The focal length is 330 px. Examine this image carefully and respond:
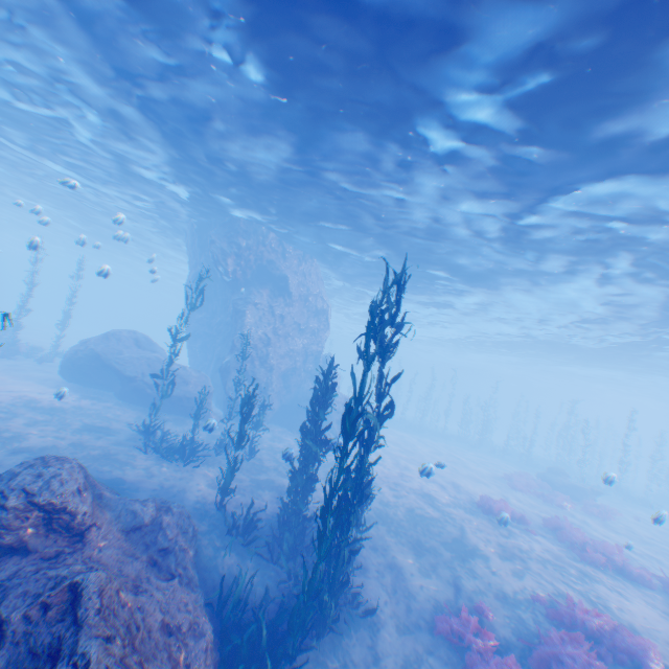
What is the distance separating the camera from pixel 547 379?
63.4 meters

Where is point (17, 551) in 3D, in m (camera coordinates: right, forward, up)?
(-5.21, 5.49, -3.56)

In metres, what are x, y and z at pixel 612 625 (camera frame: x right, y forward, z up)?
(7.32, 8.83, -7.68)

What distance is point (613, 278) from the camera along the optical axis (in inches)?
661

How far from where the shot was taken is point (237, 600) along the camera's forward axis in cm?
768

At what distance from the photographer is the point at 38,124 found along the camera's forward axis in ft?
54.0

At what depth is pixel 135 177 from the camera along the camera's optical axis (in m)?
19.7

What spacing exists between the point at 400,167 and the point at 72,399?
1886cm

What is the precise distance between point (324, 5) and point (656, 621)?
62.3ft

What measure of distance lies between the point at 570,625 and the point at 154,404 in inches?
592

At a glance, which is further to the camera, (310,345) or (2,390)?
(310,345)

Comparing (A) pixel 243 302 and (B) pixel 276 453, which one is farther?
(A) pixel 243 302

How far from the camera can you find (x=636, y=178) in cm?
1012

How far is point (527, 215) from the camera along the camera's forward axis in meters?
13.4

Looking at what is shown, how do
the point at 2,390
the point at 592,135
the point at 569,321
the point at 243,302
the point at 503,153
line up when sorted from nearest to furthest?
the point at 592,135 < the point at 503,153 < the point at 2,390 < the point at 243,302 < the point at 569,321

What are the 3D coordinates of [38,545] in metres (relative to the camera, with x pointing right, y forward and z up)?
(-4.97, 5.61, -3.53)

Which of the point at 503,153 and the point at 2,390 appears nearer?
the point at 503,153

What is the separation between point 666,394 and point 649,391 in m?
1.70

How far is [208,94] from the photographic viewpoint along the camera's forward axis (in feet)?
37.1

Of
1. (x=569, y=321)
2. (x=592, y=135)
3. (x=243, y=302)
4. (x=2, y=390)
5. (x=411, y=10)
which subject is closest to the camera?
(x=411, y=10)

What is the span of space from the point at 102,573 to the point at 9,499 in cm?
202

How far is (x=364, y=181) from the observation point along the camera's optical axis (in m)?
14.0

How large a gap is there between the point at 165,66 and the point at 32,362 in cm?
2245
